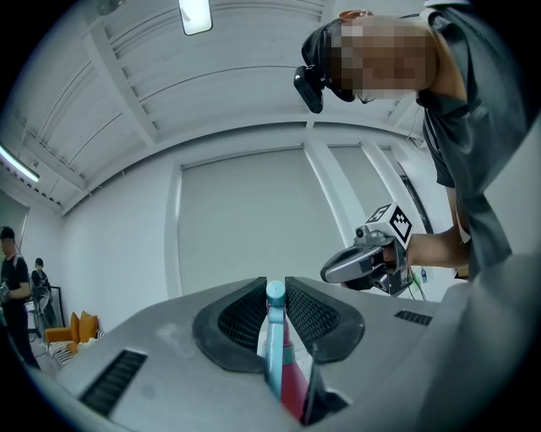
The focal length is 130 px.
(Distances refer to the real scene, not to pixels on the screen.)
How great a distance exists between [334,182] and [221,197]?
3.496 ft

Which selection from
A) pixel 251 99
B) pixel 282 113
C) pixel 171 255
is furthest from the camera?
pixel 282 113

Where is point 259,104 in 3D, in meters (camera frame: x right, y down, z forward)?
(-0.135, -1.163, 1.059)

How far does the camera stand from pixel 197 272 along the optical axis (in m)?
0.947

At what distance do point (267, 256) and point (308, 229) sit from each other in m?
0.416

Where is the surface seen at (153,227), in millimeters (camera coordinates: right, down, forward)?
(-1048, 95, 886)

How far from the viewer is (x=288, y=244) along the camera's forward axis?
1.048m

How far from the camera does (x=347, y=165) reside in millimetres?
1363

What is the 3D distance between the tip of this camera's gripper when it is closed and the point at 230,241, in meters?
1.012

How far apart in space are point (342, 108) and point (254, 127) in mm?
1123

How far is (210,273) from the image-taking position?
94.8 centimetres

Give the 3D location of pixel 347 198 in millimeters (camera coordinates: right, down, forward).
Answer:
(673, -161, 1034)

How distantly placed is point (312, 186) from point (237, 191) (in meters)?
0.742

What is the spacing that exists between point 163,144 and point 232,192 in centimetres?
97.9

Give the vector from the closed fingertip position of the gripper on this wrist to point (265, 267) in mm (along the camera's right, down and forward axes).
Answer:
(-59, 352, 873)

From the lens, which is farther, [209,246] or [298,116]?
[298,116]

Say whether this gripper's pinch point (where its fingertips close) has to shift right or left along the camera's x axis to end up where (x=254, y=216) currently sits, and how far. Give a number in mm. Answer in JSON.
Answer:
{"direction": "left", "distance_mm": 169}

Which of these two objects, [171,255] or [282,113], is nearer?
[171,255]

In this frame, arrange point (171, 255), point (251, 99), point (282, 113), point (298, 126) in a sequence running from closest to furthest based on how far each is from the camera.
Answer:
point (171, 255)
point (251, 99)
point (282, 113)
point (298, 126)

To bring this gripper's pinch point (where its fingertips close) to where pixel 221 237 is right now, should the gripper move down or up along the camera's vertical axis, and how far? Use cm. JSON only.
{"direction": "down", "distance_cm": 12.7}

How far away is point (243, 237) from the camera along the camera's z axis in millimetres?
1056

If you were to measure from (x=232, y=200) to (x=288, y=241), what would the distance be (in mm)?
642

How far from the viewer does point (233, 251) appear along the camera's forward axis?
1.017m

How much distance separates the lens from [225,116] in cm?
108.1

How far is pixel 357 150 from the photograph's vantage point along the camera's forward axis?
147.6cm

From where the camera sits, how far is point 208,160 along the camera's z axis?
1302 mm

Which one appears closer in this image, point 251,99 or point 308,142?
point 251,99
